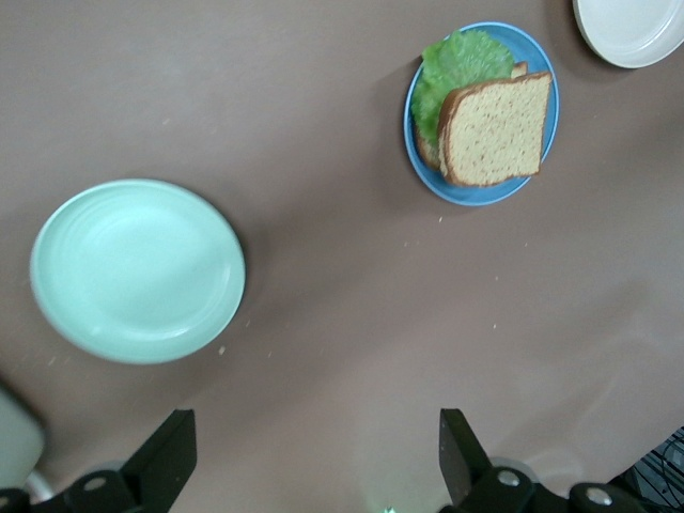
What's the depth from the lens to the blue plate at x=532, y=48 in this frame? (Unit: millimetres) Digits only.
462
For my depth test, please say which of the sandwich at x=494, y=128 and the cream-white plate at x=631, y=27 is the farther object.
cream-white plate
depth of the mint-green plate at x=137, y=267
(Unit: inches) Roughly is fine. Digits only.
17
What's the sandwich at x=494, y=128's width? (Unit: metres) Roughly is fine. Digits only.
0.15
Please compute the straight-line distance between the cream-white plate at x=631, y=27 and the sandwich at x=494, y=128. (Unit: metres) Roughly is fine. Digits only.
0.25
